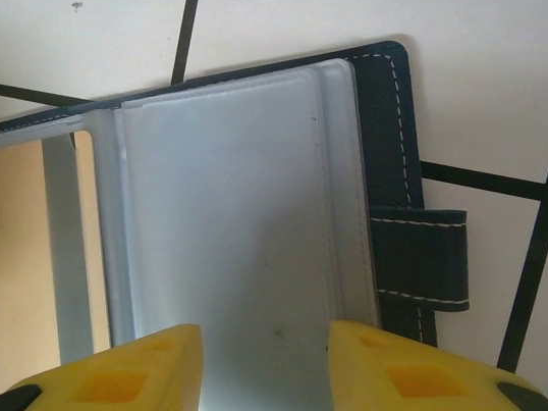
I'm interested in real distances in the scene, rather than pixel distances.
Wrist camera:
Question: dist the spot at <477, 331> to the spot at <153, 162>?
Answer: 9.1 cm

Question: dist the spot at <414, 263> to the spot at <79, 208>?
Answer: 9.1 cm

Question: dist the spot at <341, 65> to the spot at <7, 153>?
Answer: 10.7 cm

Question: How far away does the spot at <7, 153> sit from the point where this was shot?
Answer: 12.4 cm

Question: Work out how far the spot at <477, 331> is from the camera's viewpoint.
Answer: 9.8 cm

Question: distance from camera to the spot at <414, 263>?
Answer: 9.0 cm

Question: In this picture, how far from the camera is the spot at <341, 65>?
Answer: 9.1 cm

